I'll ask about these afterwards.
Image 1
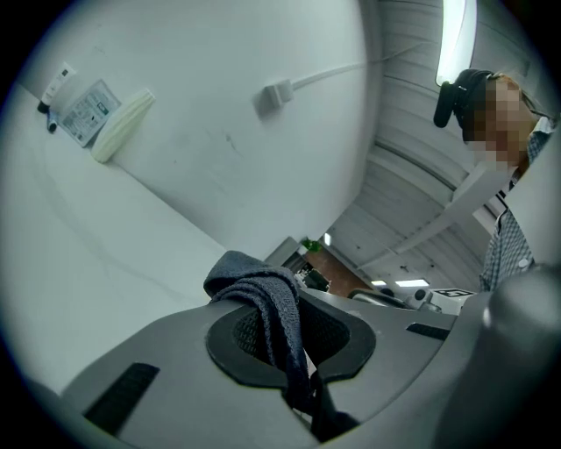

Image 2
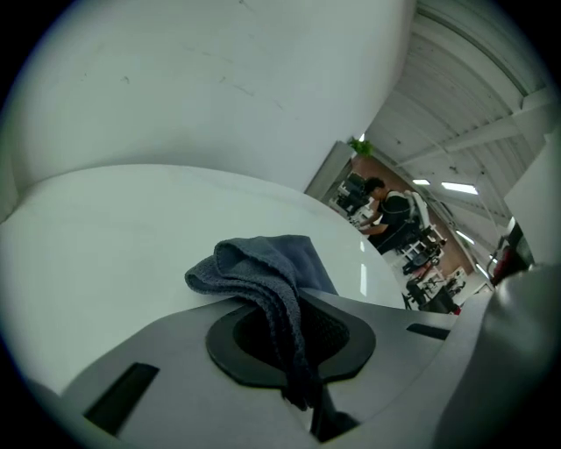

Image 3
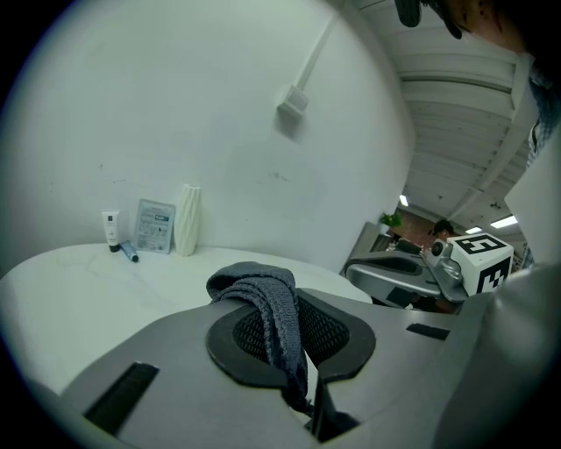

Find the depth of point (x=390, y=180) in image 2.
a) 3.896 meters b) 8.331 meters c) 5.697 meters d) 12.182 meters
a) 3.896 meters

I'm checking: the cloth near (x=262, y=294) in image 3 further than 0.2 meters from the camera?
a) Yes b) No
b) No

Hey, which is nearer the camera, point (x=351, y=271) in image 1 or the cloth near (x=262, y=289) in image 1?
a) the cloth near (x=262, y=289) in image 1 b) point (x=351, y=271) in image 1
a) the cloth near (x=262, y=289) in image 1

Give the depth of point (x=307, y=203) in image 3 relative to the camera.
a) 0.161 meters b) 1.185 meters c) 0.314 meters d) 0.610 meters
d) 0.610 meters

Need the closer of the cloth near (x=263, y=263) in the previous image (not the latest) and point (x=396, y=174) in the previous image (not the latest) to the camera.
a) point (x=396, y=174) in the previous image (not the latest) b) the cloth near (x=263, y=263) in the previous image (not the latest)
b) the cloth near (x=263, y=263) in the previous image (not the latest)

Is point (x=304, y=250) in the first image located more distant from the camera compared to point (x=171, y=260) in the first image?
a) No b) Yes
b) Yes

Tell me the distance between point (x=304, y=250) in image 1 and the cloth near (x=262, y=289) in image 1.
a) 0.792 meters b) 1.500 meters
b) 1.500 meters

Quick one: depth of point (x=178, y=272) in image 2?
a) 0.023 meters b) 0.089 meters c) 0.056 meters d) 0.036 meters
b) 0.089 meters

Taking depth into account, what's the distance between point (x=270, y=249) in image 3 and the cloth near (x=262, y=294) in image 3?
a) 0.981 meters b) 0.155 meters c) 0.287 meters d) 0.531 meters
d) 0.531 meters

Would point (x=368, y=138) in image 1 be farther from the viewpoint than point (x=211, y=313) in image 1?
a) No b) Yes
b) Yes

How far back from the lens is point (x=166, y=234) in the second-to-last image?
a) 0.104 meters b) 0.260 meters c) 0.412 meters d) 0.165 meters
a) 0.104 meters

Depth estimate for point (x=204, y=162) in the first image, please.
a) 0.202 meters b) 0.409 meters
b) 0.409 meters

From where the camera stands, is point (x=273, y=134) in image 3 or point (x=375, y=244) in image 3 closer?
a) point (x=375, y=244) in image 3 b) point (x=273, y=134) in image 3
b) point (x=273, y=134) in image 3

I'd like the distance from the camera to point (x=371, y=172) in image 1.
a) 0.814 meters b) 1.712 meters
b) 1.712 meters

